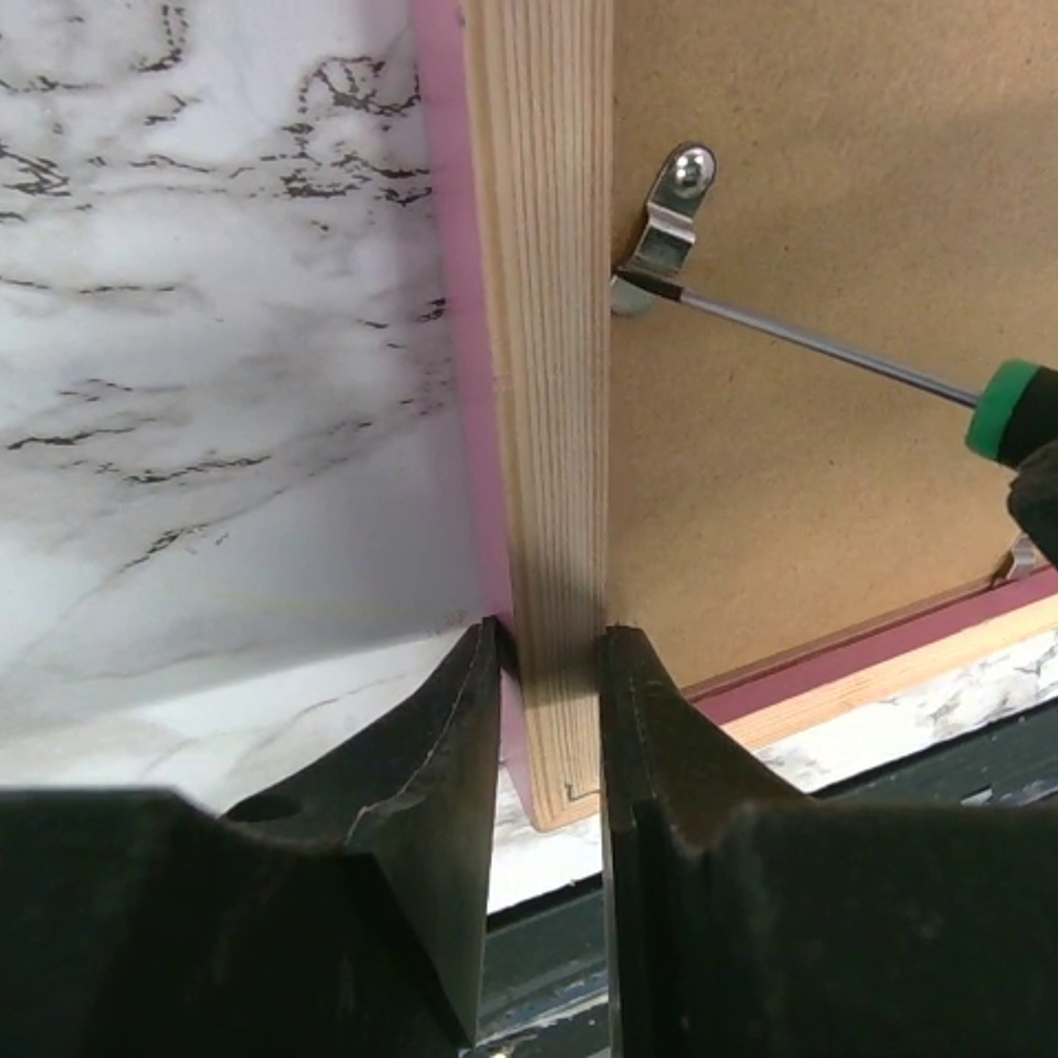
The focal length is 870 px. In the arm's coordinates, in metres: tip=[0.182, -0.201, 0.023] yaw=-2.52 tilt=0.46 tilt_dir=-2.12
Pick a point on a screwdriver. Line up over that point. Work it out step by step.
Screwdriver: at (1028, 406)
Spot straight below the gripper: (530, 597)
Error right in the image: about 0.030 m
Error up in the image: about 0.068 m
Image right, in the arm's axes = (cos(yaw), sin(yaw)) = (cos(-2.52), sin(-2.52)) = (-0.813, -0.582)
Image up, in the arm's axes = (-sin(yaw), cos(yaw)) = (0.582, -0.813)
Move = error right * image right + error up * image up = 0.030 * (-0.813, -0.582) + 0.068 * (0.582, -0.813) = (0.015, -0.073) m
Target = tip + move = (0.182, -0.201) + (0.015, -0.073) = (0.197, -0.274) m
Distance to move = sqrt(0.015^2 + (-0.073)^2) = 0.075 m
Lined up before moving (within 0.02 m)? 0.075 >= 0.02, so no
